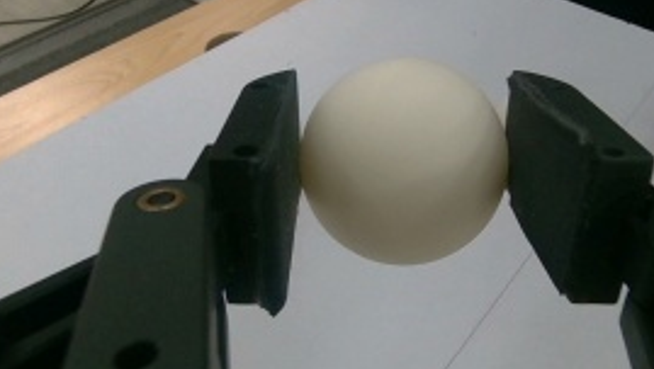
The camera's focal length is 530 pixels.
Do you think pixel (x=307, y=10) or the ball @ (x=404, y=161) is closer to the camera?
The ball @ (x=404, y=161)
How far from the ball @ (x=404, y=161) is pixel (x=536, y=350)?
Around 0.202m
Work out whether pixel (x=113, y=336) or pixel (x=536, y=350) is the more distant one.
Pixel (x=536, y=350)
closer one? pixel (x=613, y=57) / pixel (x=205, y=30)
Pixel (x=613, y=57)
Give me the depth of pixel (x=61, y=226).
Around 0.325m
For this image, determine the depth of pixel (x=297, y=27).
Around 0.471m
